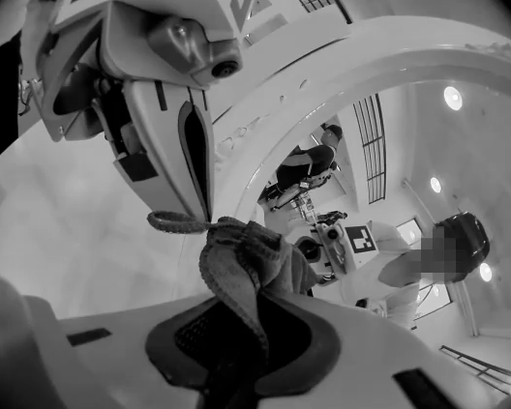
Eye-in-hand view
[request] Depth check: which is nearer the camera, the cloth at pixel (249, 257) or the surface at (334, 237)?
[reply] the cloth at pixel (249, 257)
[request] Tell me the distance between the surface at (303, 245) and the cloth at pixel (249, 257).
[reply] 17.7 centimeters
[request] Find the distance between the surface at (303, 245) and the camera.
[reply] 24.6 centimeters
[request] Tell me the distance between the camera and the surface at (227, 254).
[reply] 9.1 centimeters
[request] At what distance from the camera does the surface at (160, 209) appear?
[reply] 8.3 centimeters
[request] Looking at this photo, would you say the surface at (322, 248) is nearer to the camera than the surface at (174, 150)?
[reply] nope
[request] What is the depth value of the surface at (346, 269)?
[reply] 21.2 centimeters
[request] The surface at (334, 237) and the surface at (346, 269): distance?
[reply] 5.9 centimeters
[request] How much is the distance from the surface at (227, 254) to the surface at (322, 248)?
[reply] 20.3 centimeters
